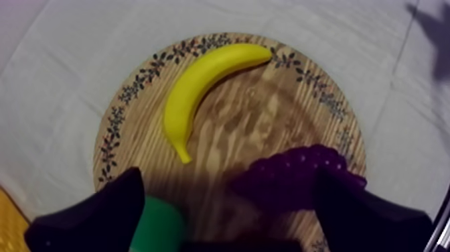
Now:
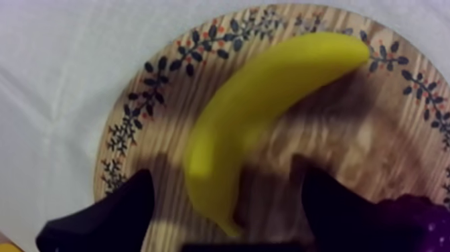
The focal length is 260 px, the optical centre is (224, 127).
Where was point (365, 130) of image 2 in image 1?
[273, 102]
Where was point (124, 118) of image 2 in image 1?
[134, 82]
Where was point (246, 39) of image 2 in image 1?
[209, 48]
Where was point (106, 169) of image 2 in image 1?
[113, 113]
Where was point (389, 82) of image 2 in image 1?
[287, 74]
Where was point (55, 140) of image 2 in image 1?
[80, 97]
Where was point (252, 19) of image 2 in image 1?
[213, 38]
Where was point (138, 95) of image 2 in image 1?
[146, 70]
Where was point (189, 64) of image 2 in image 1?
[177, 57]
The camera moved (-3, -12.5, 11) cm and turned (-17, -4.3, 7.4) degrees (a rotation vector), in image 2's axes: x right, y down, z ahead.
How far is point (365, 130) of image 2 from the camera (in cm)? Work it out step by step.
Match in image 1: (273, 102)
Lens distortion: too large to triangulate
Depth by eye ≈ 16.3 cm
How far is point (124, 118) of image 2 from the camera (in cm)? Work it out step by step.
Match in image 1: (134, 82)
Lens distortion: too large to triangulate
Depth by eye ≈ 17.8 cm
